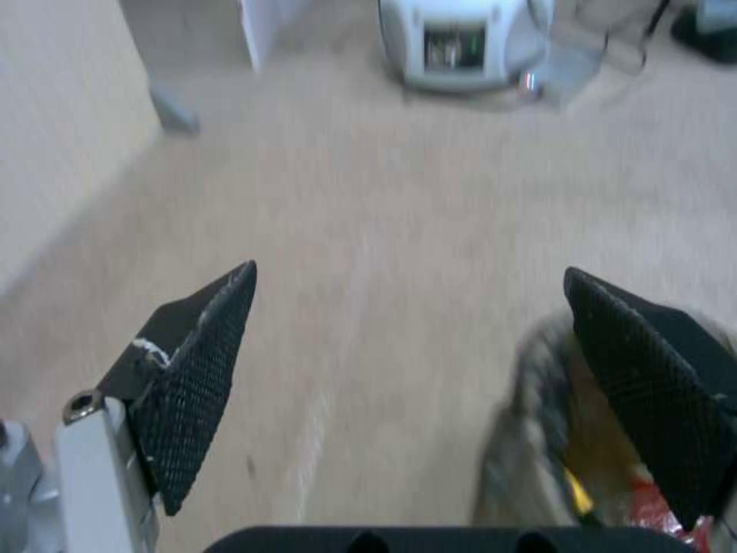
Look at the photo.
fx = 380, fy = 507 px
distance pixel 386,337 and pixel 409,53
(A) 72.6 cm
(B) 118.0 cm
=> (A)
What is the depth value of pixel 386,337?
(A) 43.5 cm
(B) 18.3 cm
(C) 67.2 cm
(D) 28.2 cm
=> (C)
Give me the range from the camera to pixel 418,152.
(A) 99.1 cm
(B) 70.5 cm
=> (A)
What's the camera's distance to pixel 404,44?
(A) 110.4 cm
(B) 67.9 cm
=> (A)
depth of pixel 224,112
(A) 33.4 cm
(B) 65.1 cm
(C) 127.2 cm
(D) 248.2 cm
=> (C)
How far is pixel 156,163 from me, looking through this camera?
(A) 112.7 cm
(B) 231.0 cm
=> (A)
